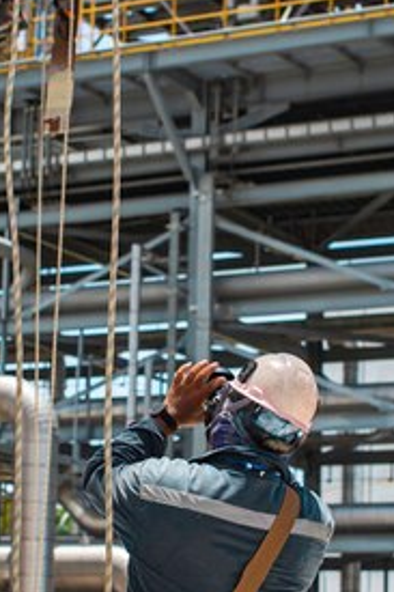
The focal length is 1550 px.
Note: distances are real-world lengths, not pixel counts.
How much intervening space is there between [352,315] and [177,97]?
15.8ft

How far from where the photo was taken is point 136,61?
19.3 meters

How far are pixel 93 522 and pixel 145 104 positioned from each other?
5.63 meters

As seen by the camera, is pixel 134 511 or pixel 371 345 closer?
pixel 134 511

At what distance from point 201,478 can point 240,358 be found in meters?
18.9

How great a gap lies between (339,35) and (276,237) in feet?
13.1

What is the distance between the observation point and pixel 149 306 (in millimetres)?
20132

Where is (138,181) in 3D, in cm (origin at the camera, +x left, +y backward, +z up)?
(80, -2128, 157)

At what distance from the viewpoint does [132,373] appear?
57.9 ft

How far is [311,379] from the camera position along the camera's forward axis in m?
3.39

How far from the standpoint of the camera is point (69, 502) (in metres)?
18.7

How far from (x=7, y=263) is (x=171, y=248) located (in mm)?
2487

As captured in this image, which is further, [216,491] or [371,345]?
[371,345]

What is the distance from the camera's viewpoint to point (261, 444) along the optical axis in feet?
11.0

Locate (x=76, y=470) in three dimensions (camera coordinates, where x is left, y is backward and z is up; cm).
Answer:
(149, -1907, -215)

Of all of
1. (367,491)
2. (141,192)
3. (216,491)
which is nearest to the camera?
(216,491)

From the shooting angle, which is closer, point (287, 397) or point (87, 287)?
point (287, 397)

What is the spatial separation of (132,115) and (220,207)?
71.1 inches

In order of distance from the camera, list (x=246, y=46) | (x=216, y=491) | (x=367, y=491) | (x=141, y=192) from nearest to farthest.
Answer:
(x=216, y=491), (x=246, y=46), (x=141, y=192), (x=367, y=491)

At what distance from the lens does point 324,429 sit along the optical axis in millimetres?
18919

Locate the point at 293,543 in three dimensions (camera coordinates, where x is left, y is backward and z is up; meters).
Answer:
(-0.20, -3.26, -0.52)

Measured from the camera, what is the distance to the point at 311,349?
73.5ft

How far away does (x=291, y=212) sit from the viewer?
72.5ft
